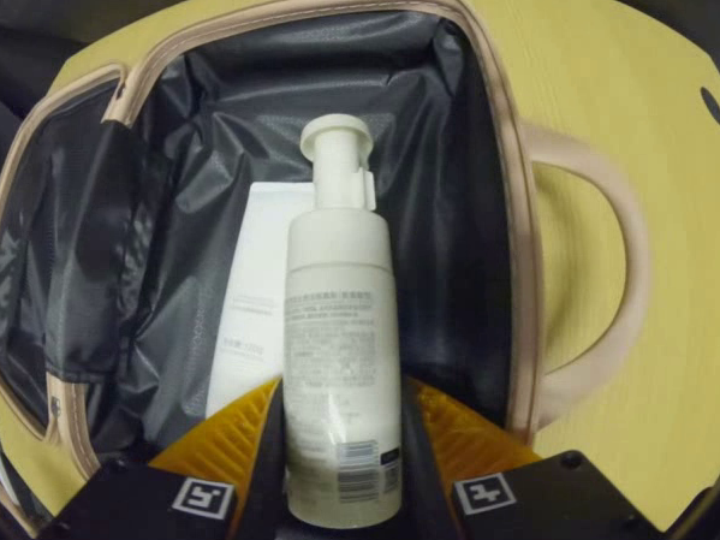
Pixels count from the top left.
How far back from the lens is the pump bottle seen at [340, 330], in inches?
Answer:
5.0 in
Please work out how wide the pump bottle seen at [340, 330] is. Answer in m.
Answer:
0.040 m
